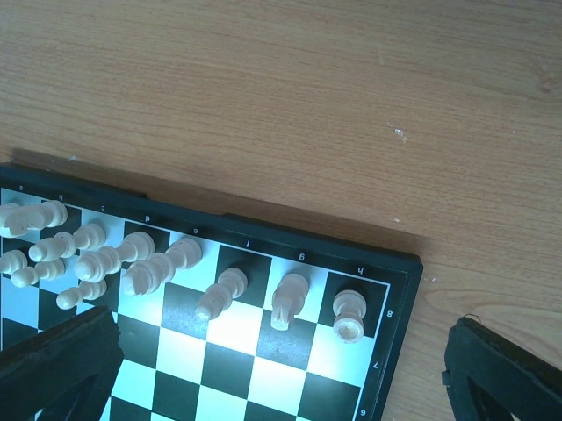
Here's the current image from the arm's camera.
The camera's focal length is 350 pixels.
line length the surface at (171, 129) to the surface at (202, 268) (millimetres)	87
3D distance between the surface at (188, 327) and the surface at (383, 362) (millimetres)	116
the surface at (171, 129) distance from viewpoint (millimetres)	210
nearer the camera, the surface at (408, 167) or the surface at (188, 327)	surface at (408, 167)
